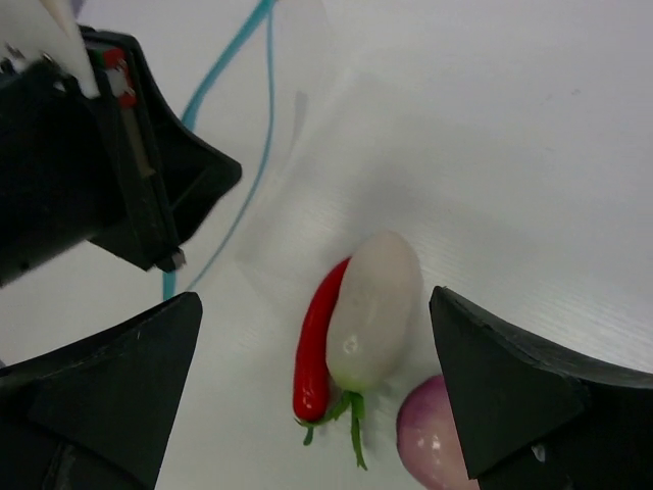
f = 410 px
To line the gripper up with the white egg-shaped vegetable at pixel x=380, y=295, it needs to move 4.4 centimetres to the right.
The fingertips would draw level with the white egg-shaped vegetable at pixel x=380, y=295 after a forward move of 8.6 centimetres.
